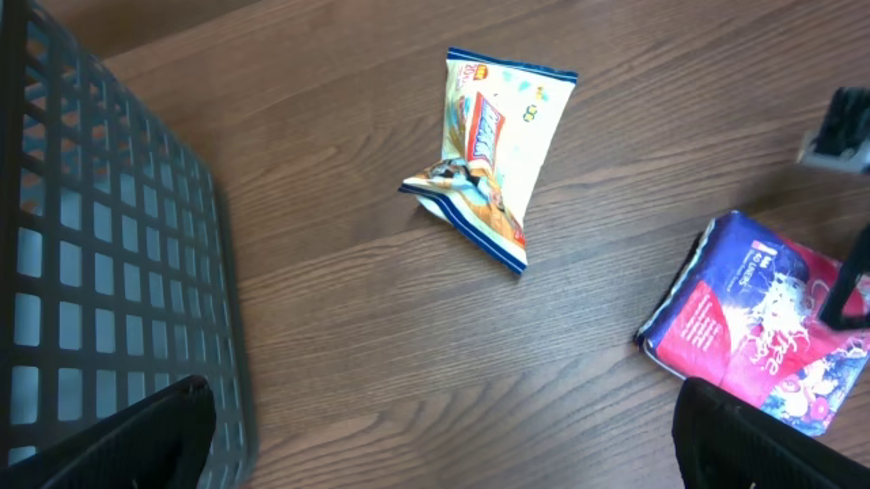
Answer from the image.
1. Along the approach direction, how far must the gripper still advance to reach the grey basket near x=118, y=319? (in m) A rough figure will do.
0.15 m
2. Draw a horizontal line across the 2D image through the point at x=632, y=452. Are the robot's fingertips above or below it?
above
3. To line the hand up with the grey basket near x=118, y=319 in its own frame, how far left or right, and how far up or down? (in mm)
195 mm to the left, then 88 mm down
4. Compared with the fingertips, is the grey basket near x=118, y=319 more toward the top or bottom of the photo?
top
